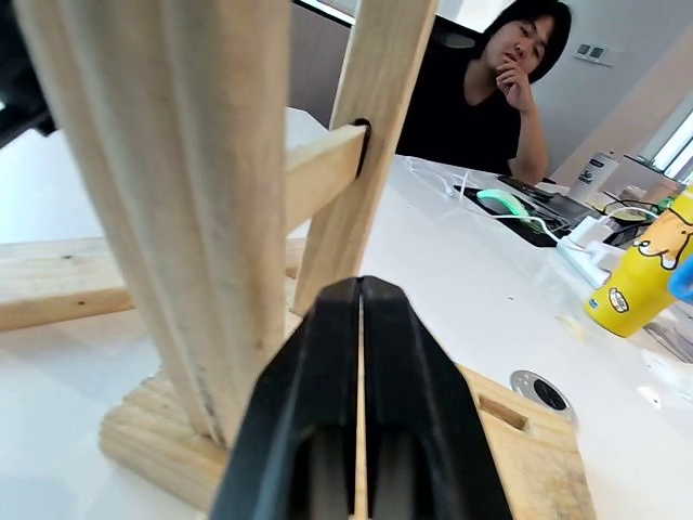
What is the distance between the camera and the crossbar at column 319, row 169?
0.114 m
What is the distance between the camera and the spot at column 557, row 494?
0.170 m
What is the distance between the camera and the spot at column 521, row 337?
0.336 m
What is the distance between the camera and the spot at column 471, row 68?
1.000 m
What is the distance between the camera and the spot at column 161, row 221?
0.071 m
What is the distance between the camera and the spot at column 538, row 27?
0.897 m
